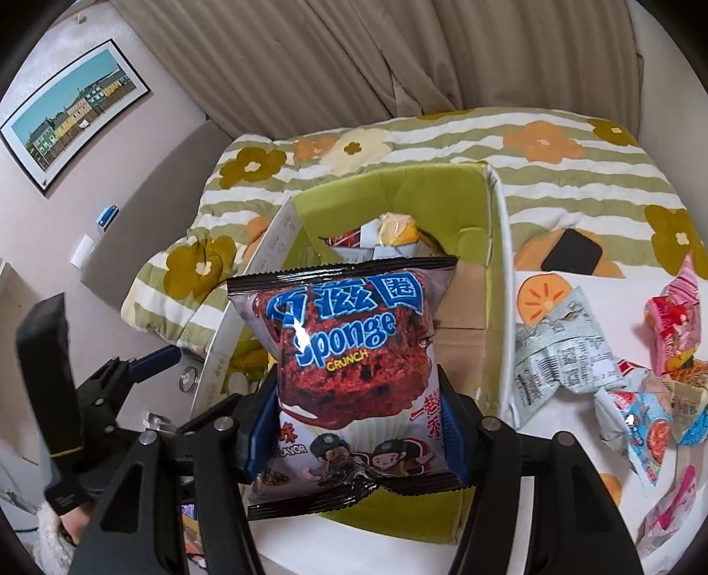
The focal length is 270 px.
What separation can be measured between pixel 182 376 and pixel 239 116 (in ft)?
4.504

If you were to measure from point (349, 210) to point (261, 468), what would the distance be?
296 millimetres

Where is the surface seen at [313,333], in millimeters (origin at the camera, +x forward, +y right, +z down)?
(94, -14, 11)

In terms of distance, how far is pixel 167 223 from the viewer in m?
1.002

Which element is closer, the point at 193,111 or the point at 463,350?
the point at 463,350

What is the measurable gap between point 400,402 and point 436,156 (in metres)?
0.865

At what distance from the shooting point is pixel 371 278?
0.102m

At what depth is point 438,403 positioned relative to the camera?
0.287ft

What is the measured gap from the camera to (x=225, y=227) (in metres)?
0.848

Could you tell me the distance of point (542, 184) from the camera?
1.767ft

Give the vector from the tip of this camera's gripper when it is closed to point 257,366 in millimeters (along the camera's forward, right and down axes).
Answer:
(147, -106, 34)

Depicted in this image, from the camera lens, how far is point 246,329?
26.4 cm

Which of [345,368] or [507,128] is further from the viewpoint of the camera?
[507,128]

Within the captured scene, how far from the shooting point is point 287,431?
84 mm

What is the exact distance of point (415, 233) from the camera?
0.231 meters

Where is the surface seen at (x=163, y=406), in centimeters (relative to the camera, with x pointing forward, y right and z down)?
(97.4, -90.1, 49.8)

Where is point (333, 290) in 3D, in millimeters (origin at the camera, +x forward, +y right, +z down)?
(101, -7, -4)

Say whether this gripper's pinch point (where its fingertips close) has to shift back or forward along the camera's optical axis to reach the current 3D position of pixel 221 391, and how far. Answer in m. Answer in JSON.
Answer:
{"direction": "forward", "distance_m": 0.095}

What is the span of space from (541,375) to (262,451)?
209mm

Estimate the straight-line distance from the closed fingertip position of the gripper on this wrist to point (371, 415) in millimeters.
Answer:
45

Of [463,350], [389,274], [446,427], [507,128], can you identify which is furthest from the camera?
[507,128]

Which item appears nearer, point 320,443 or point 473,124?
point 320,443

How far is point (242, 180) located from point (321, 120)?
59.0cm

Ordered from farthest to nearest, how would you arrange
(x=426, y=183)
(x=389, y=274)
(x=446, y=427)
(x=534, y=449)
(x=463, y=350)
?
(x=426, y=183)
(x=463, y=350)
(x=389, y=274)
(x=446, y=427)
(x=534, y=449)

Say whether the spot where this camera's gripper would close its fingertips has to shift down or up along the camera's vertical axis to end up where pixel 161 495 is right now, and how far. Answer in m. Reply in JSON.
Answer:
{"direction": "down", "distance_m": 0.017}

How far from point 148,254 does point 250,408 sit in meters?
1.237

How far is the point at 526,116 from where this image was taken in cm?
66.9
